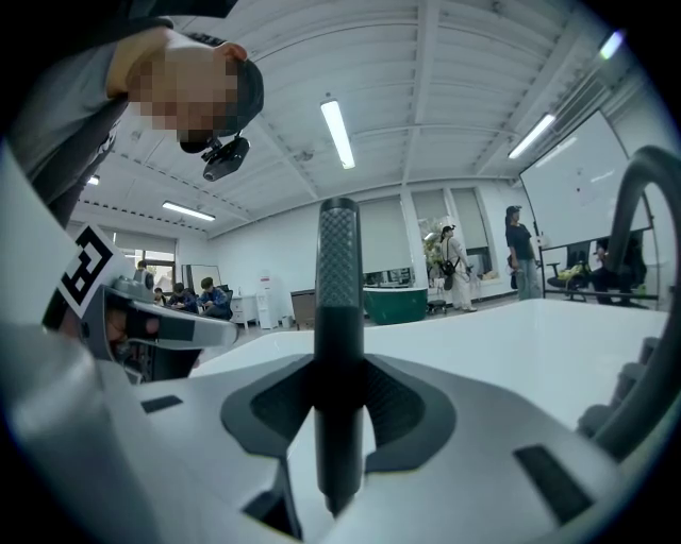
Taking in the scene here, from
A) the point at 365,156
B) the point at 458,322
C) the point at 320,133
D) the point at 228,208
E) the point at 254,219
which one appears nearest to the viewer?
the point at 458,322

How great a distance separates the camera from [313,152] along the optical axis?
5.971 ft

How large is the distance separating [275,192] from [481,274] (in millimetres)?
4728

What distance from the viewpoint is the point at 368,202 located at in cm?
331.5

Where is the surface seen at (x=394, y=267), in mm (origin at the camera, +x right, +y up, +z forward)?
(1058, 156, 3245)

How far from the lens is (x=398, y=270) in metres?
3.268

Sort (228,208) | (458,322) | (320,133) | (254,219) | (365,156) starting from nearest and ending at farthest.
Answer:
(458,322)
(320,133)
(365,156)
(228,208)
(254,219)

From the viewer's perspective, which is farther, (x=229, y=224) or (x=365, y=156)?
(x=229, y=224)

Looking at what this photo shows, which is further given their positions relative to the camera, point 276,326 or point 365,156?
point 276,326

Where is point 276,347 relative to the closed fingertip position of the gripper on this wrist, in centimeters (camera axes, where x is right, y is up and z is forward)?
(-32.3, -30.8, 61.1)

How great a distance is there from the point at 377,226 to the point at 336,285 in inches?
134.94

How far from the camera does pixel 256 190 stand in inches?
109.80

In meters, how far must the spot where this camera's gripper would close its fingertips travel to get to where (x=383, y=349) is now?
0.620

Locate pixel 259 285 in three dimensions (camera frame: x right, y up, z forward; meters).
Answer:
(-1.831, -0.231, 3.267)

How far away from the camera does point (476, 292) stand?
2674 mm

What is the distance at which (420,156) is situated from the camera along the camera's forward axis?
234.7cm

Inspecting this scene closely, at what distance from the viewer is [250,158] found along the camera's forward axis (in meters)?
1.949

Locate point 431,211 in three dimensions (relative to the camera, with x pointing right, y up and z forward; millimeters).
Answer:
(1865, 1331, 3028)

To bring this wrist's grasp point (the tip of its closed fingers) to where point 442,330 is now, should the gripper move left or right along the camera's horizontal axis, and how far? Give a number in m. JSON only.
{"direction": "right", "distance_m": 0.418}

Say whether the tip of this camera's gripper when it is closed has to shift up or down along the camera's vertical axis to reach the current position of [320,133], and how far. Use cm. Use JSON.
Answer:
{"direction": "up", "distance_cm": 200.0}

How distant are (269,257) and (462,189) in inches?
185.57

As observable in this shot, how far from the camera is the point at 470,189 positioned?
9.182 ft

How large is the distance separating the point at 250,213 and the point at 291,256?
1600mm

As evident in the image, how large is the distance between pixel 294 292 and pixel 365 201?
244.0 centimetres

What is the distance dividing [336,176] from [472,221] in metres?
3.018

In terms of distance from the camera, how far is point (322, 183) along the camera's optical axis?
298.0cm
